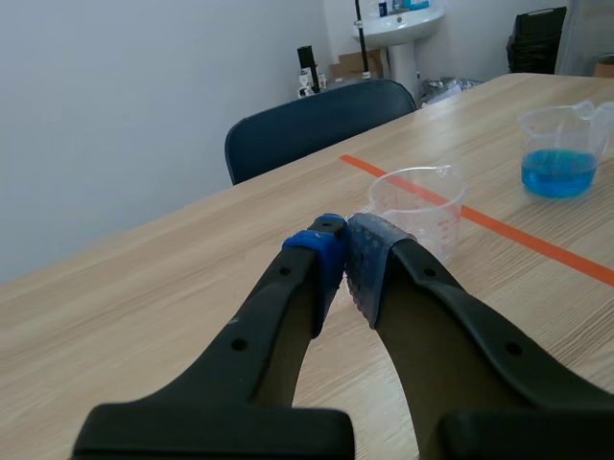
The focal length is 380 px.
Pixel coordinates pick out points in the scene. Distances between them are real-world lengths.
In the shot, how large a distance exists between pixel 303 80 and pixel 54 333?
1.84 metres

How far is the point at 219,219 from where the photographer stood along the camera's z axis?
0.61m

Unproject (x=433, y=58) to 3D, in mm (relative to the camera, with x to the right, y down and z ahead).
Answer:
(812, -1178, 2475)

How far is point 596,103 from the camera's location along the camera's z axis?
665mm

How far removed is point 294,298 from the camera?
0.07 metres

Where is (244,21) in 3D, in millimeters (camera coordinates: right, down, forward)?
(-348, -1136, 1971)

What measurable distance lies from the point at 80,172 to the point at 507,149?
158.7 centimetres

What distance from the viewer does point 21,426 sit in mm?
348

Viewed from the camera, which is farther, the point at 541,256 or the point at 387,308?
the point at 541,256

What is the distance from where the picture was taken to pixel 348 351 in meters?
0.34

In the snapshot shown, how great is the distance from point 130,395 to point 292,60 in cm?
226.9

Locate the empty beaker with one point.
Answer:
[417,203]

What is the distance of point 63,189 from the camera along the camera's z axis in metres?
1.51

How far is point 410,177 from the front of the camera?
415 millimetres

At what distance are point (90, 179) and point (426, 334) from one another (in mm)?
1791

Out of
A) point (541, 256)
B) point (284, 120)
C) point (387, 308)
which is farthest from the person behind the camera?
point (284, 120)

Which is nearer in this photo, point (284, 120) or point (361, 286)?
point (361, 286)

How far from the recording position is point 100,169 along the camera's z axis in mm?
1590
